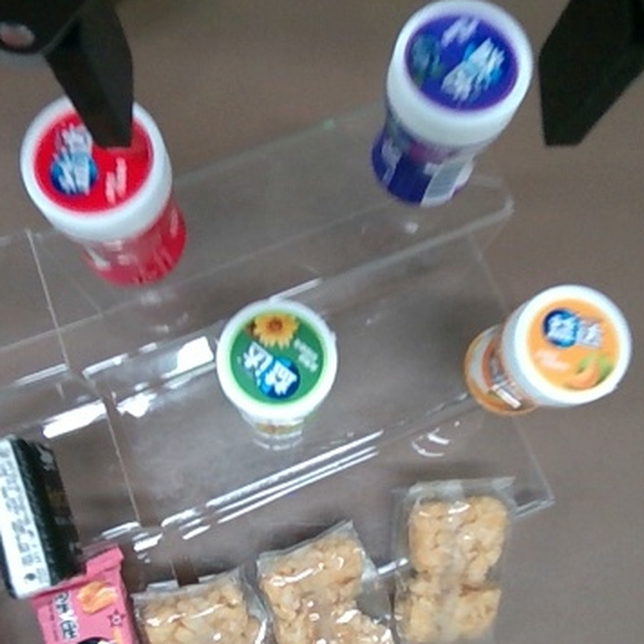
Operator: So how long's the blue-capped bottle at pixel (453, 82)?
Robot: Around 9.5 centimeters.
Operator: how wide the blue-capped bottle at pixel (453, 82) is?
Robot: Around 5.3 centimeters.
